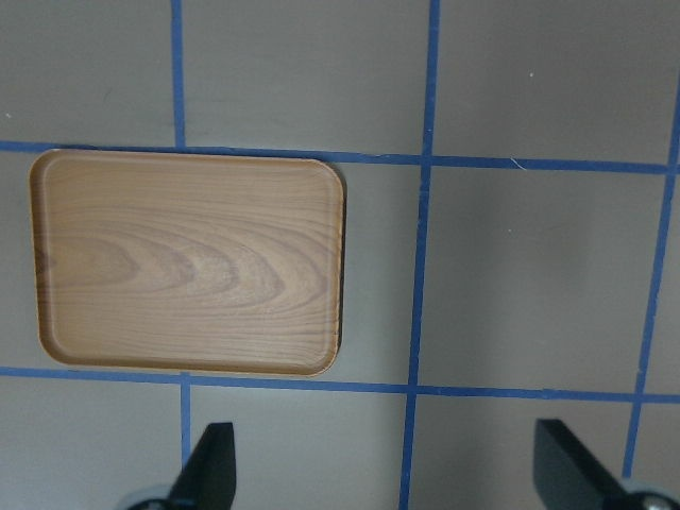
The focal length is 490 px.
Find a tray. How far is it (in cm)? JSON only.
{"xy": [199, 262], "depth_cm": 50.3}
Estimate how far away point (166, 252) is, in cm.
50.1
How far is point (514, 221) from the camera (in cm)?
49.5
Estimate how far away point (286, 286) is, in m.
0.51
